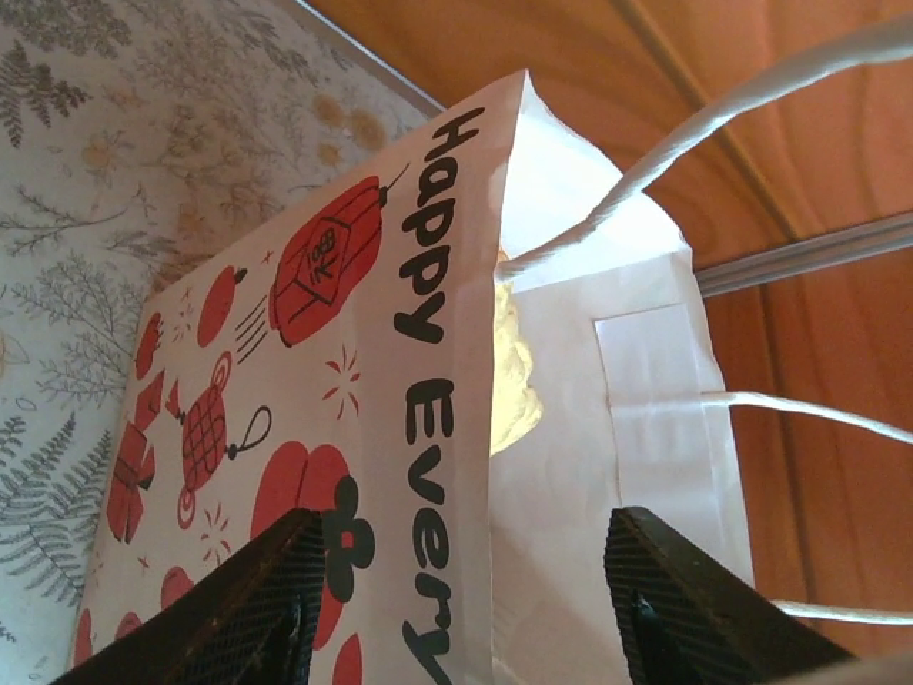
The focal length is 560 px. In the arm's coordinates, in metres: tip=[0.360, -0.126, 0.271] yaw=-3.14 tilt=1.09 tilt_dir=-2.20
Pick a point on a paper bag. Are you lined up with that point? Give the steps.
Paper bag: pixel (311, 371)
Going straight down, the gripper lands at: (59, 535)
Offset right in the image: about 0.009 m
Offset up in the image: about 0.044 m
Image right, in the arm's axes = (cos(yaw), sin(yaw)) = (cos(-3.14), sin(-3.14)) = (-1.000, -0.002)
Image up, in the arm's axes = (-sin(yaw), cos(yaw)) = (0.002, -1.000)
Move = offset right * image right + offset up * image up = 0.009 * (-1.000, -0.002) + 0.044 * (0.002, -1.000) = (-0.009, -0.044) m
Goal = tip + move = (0.360, -0.126) + (-0.009, -0.044) = (0.351, -0.170) m
Distance to move = sqrt((-0.009)^2 + (-0.044)^2) = 0.045 m
Lined up (within 0.02 m)? 0.045 >= 0.02, so no
